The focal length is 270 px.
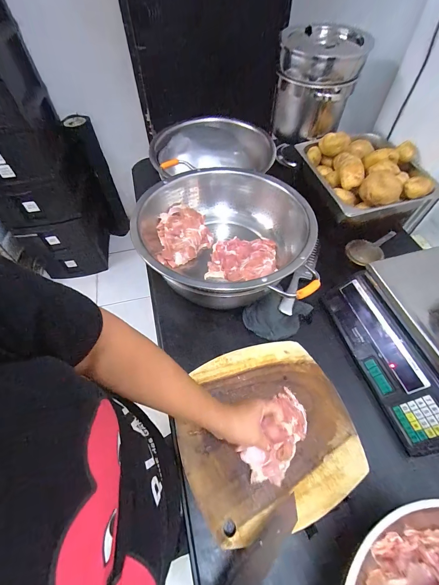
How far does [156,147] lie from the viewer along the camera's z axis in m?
0.832

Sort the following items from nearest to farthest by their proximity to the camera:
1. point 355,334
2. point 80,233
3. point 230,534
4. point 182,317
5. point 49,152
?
point 230,534 → point 355,334 → point 182,317 → point 49,152 → point 80,233

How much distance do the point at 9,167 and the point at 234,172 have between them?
94.3 cm

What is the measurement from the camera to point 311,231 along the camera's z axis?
521 mm

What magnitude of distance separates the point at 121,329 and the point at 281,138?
852 millimetres

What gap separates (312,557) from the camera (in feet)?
1.325

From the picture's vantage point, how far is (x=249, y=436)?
399 millimetres

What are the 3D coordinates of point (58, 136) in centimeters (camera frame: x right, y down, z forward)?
(-65.2, -62.9, 108.2)

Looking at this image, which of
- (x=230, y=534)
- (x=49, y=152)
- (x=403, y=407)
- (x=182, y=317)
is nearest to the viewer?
(x=230, y=534)

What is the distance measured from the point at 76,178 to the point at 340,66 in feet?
3.549

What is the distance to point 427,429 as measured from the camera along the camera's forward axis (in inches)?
17.45

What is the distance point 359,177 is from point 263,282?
1.400ft

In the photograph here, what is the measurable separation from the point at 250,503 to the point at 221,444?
90mm

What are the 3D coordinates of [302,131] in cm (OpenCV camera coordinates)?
(25.1, -48.5, 80.6)

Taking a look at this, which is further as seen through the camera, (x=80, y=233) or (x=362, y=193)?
(x=80, y=233)

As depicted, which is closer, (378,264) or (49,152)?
(378,264)

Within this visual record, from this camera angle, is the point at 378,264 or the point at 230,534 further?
the point at 378,264

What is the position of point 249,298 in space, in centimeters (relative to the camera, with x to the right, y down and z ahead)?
(6.3, 1.3, 57.3)

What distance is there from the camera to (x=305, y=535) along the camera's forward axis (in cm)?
41.7

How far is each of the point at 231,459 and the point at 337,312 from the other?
0.370m

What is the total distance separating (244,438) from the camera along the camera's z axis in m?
0.400

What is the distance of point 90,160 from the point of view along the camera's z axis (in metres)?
1.174

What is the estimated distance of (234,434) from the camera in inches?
15.65
